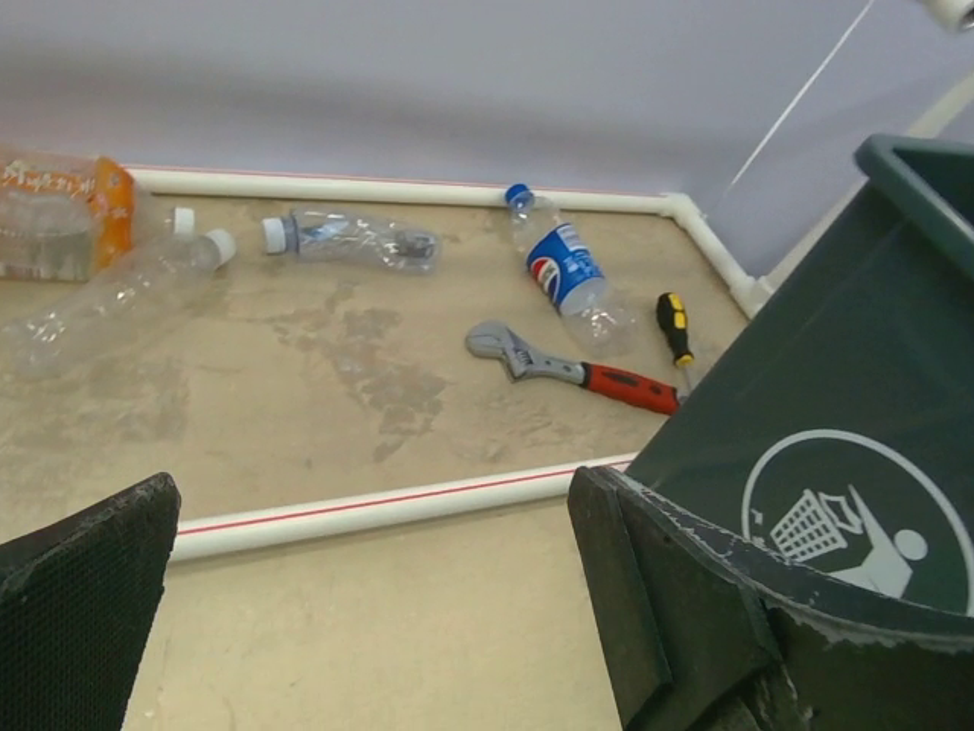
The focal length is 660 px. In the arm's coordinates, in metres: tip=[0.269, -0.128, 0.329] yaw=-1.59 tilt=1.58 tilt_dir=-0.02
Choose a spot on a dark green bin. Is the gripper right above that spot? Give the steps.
Dark green bin: at (856, 445)
Where the gripper would land: below the picture
Offset right in the picture ~ 0.271 m
Offset up in the picture ~ 0.120 m
Picture right, in the arm's axes = (cos(yaw), sin(yaw)) = (cos(-1.59), sin(-1.59)) = (-0.019, -1.000)
Picture up, in the arm's axes = (-sin(yaw), cos(yaw)) = (1.000, -0.019)
Move = offset right * picture right + offset up * picture up = 0.271 * (-0.019, -1.000) + 0.120 * (1.000, -0.019) = (0.115, -0.273) m
New position = tip + move = (0.269, -0.128) + (0.115, -0.273) = (0.384, -0.401) m
Distance to move = sqrt(0.115**2 + (-0.273)**2) = 0.296 m
Lined up (within 0.02 m)? 0.296 >= 0.02, so no
